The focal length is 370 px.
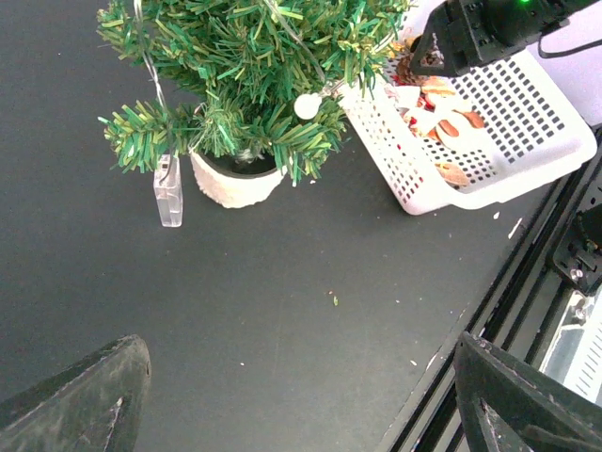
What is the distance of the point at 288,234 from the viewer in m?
0.389

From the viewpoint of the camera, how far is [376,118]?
409mm

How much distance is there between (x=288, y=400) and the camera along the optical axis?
32.2cm

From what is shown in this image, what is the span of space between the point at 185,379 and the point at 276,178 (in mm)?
194

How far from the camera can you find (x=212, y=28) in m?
0.198

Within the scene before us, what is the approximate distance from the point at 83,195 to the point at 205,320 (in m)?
0.168

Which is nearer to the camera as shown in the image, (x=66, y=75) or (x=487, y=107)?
(x=66, y=75)

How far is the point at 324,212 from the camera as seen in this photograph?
16.24 inches

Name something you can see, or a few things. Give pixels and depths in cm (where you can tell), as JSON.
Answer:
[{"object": "white ball", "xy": [308, 105], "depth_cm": 23.0}, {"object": "clear little box", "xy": [167, 191]}]

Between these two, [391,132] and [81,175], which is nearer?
[81,175]

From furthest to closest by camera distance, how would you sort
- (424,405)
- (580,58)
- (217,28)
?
(580,58)
(424,405)
(217,28)

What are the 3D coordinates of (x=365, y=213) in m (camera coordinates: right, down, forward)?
(0.073, -0.018, 0.427)

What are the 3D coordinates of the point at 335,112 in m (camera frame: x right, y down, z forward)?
(0.021, -0.075, 0.238)

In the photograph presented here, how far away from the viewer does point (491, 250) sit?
0.456 metres

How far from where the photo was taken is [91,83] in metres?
0.402

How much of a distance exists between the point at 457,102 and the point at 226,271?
40.9 cm

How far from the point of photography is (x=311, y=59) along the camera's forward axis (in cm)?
19.2

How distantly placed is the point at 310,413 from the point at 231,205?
0.687ft
